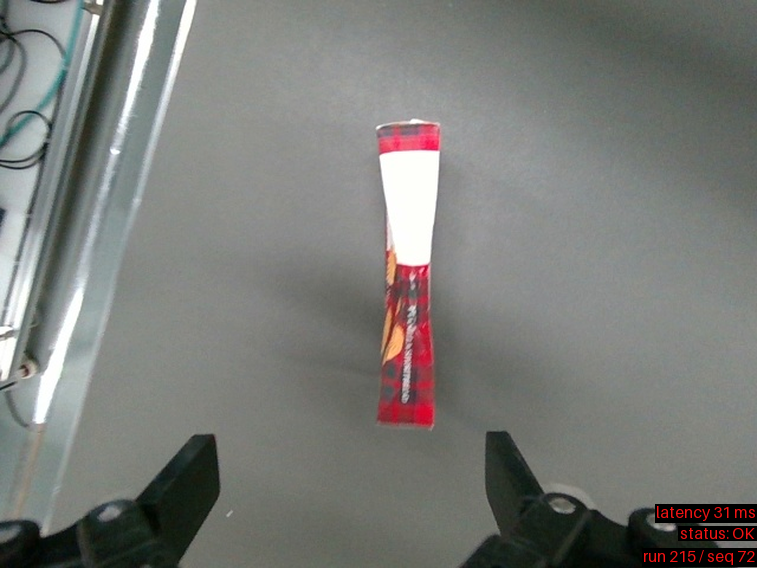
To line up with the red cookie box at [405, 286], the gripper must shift right.
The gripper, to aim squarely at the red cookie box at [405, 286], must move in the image up.
